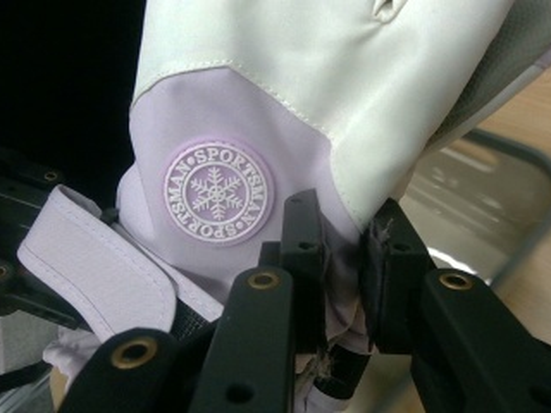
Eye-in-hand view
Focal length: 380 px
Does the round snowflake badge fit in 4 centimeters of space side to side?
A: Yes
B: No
A: Yes

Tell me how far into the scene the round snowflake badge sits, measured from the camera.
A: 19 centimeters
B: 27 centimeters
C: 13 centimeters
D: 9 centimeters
D: 9 centimeters

